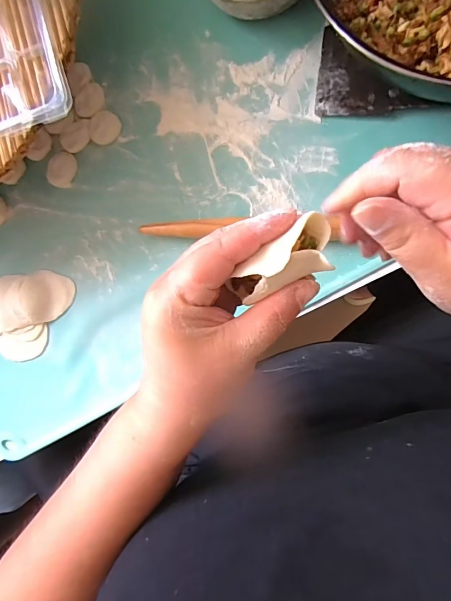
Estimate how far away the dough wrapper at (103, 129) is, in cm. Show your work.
Edges: (105, 109), (105, 145)
Real size: about 4.2 cm
Size in the image = 145 - 109 = 36 px
Focal length: about 370 px
Distance = focal length * real size / size in the image = 370 * 4.2 / 36 = 43.2 cm
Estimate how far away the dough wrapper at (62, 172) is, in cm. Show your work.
Edges: (62, 151), (62, 188)
Real size: about 4.5 cm
Size in the image = 188 - 151 = 37 px
Distance = focal length * real size / size in the image = 370 * 4.5 / 37 = 45.0 cm
